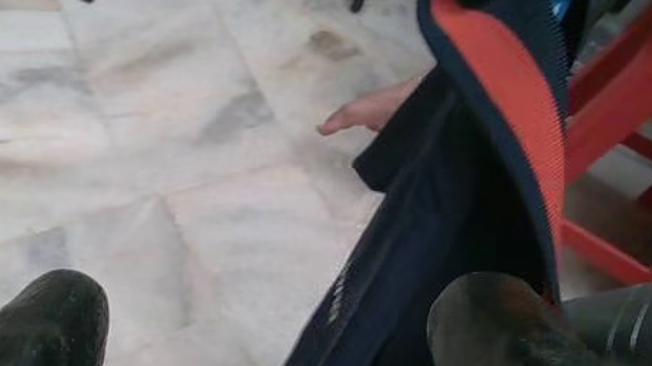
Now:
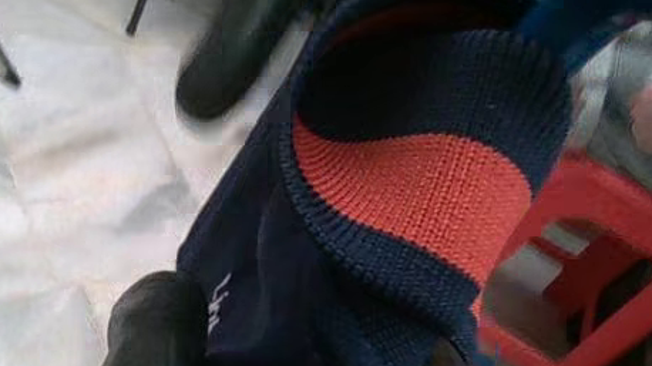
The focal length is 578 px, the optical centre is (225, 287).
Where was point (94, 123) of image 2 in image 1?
[168, 35]
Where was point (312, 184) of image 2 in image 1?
moved
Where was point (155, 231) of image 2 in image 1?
[233, 142]
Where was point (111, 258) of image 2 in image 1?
[191, 169]
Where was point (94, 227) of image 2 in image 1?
[173, 139]
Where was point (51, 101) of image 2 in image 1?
[125, 15]
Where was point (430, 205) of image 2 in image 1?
moved
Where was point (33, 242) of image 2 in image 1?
[116, 156]
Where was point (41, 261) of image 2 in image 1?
[125, 173]
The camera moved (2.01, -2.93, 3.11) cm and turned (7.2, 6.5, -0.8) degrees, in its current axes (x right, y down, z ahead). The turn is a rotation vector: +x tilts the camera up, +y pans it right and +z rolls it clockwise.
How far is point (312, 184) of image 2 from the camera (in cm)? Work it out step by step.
Same point in image 1: it moved, so can't triangulate
Depth ≈ 6.5 cm
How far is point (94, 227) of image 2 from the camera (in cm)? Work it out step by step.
Same point in image 1: (173, 139)
Lens distortion: small
Without the rotation = (173, 139) rotated by (-7.2, -6.5, 0.8) degrees = (109, 212)
Parallax in x = 109 - 94 = 15 px
Pixels from centre = 109 - 225 = -116 px
Depth = (focal length * move right - pixels from centre * move ahead) / parallax = (578 * 2.01 - (-116) * 3.11) / 15 = (1161.78 - (-360.76)) / 15 = 1522.54 / 15 = 101.5 cm
